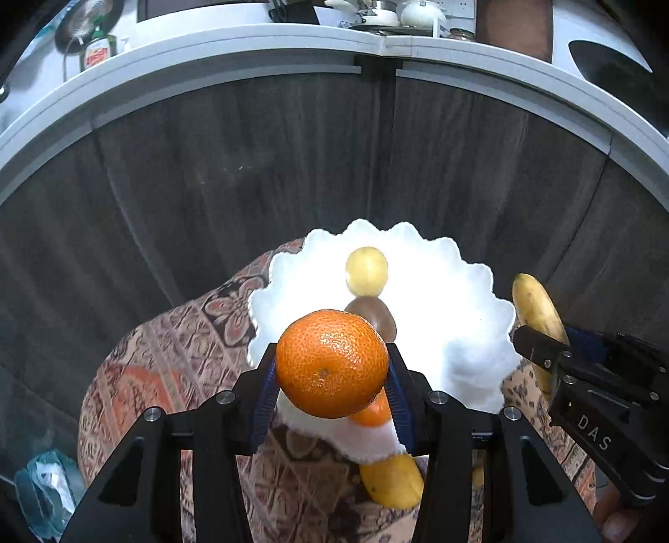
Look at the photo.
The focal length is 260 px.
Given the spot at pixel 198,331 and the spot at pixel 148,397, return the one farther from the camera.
The spot at pixel 198,331
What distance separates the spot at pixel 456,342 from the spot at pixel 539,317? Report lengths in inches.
6.4 in
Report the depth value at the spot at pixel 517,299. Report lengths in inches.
5.6 in
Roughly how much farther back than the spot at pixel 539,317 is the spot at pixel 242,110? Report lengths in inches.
5.6 in
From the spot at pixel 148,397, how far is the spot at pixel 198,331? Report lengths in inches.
4.3 in
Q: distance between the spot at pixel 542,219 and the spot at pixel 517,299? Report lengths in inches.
8.8 in
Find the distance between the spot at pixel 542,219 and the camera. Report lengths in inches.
10.2 in
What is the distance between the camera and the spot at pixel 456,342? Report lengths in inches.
10.8 in
